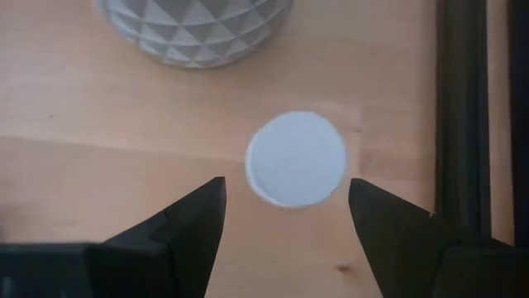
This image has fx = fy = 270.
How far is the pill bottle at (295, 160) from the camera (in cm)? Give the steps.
True size ≈ 3.4 cm
Edge pixels: (264, 126), (328, 196)
Apparent size = √((328 - 264)² + (196 - 126)²) = 95 px
Depth = focal length × true size / apparent size = 270 × 3.4 / 95 = 9.7 cm
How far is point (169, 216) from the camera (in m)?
0.071
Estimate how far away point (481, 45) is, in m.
0.169
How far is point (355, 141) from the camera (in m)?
0.168
